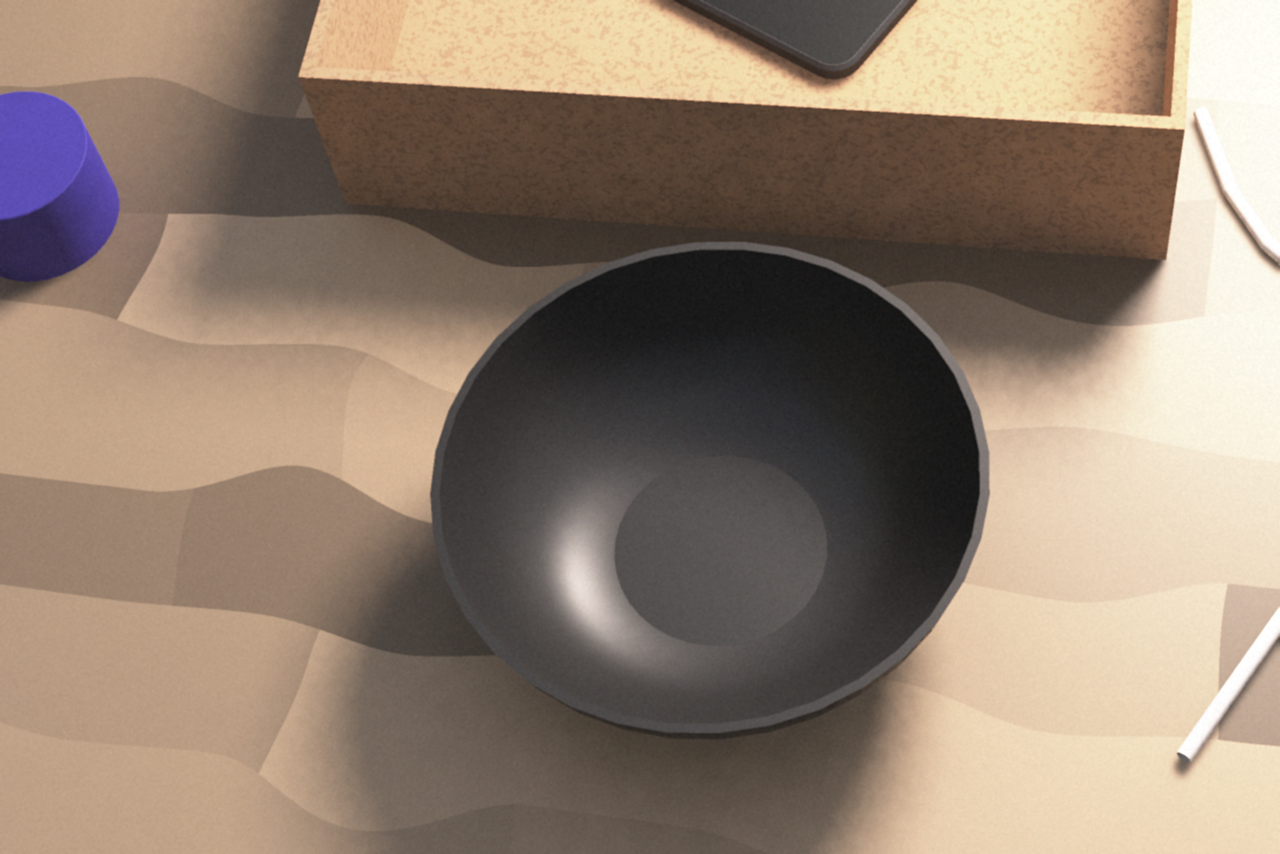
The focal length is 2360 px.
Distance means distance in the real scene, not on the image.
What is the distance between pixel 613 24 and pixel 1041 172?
195 mm

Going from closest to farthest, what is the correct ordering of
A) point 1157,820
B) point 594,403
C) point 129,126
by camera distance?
1. point 1157,820
2. point 594,403
3. point 129,126

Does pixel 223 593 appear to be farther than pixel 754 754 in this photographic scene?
Yes

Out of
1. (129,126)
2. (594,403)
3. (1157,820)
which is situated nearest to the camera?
(1157,820)

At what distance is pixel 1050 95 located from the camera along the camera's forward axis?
86.4cm

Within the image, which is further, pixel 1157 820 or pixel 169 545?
pixel 169 545

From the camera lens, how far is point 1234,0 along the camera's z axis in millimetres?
880

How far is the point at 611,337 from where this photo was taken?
2.615 feet

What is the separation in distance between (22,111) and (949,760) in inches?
16.22

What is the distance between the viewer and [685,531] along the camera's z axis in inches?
31.03

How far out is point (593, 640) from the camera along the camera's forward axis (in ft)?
2.511

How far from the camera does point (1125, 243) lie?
32.34 inches

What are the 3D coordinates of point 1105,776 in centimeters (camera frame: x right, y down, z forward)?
(14.5, 10.9, 73.3)

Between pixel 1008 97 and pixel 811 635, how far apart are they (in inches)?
9.03

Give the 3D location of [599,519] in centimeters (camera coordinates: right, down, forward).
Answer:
(-1.4, 3.1, 79.3)

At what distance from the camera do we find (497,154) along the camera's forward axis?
2.741 feet

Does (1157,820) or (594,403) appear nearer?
(1157,820)

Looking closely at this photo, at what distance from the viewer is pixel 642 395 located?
0.805m

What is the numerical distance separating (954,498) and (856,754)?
0.285 ft

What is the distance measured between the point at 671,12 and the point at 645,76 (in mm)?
32

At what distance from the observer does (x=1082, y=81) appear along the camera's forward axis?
2.839 ft

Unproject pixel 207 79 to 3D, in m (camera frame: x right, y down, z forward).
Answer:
(-0.168, -0.135, 0.916)

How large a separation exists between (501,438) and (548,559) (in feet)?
0.141
